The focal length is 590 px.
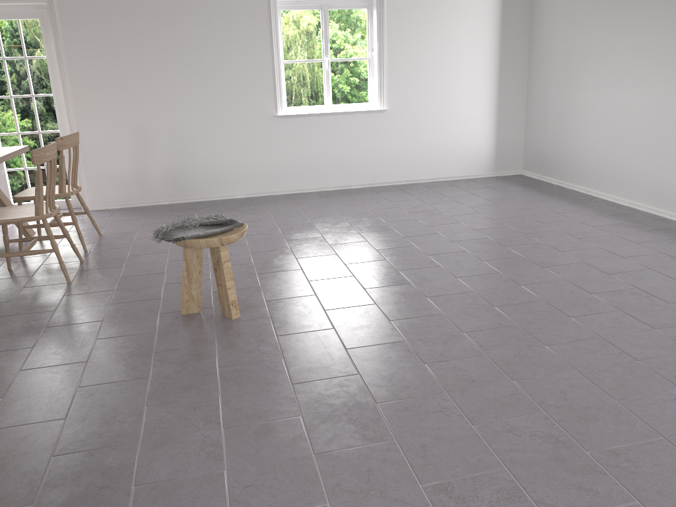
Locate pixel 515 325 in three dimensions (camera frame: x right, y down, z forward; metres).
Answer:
(0.91, 0.37, 3.02)

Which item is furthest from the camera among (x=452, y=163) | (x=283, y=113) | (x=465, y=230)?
(x=452, y=163)

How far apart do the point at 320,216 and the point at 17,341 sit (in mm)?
2912

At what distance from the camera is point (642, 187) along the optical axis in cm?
516

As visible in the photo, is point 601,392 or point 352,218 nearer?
point 601,392

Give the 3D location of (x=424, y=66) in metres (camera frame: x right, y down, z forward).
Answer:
(0.95, -2.06, 6.45)

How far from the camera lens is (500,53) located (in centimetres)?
661

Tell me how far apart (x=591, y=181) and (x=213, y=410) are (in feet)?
15.8

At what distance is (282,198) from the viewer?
6.28 m

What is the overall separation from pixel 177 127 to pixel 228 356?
12.7 ft

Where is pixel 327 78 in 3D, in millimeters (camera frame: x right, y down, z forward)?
(-120, -1923, 6424)

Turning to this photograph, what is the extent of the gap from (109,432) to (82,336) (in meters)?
1.01

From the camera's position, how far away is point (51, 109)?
5928mm

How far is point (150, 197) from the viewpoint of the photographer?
6.19 m

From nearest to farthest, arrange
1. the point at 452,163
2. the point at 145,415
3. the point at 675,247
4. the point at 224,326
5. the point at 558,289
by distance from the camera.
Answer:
1. the point at 145,415
2. the point at 224,326
3. the point at 558,289
4. the point at 675,247
5. the point at 452,163

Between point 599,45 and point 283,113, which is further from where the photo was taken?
point 283,113

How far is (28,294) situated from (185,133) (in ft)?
9.23

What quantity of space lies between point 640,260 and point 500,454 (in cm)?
246

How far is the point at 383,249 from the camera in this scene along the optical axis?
4378mm

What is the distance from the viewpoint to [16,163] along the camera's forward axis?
5994mm

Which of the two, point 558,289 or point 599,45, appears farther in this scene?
point 599,45

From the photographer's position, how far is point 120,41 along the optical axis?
225 inches

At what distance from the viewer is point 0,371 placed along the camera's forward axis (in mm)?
2752
